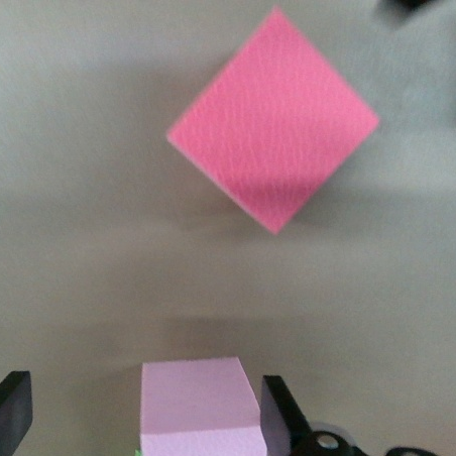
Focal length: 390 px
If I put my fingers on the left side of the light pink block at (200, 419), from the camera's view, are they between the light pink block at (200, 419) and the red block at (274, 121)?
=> No.
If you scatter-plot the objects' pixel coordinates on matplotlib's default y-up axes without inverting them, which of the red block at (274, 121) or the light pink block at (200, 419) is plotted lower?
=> The red block.
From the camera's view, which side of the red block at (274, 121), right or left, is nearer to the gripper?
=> Left.
